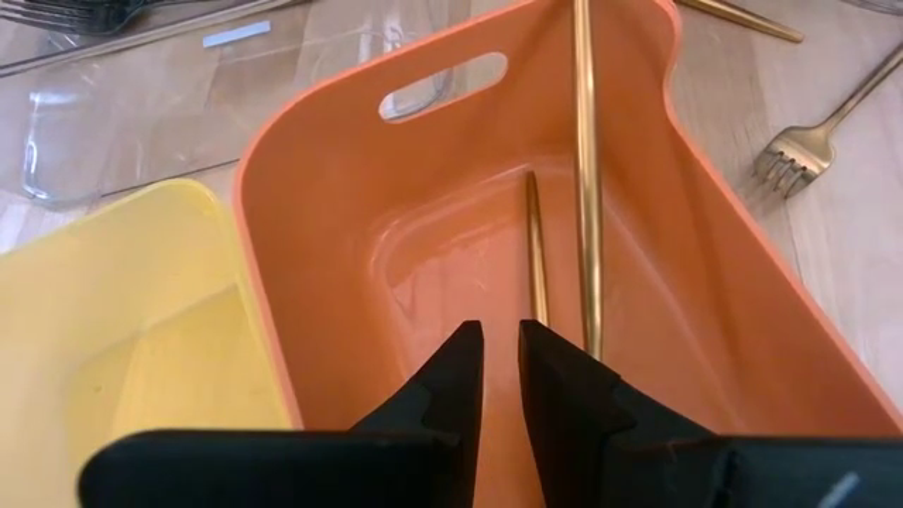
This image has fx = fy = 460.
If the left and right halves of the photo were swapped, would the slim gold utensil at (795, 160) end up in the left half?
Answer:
yes
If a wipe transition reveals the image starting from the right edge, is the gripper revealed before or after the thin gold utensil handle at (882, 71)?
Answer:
after
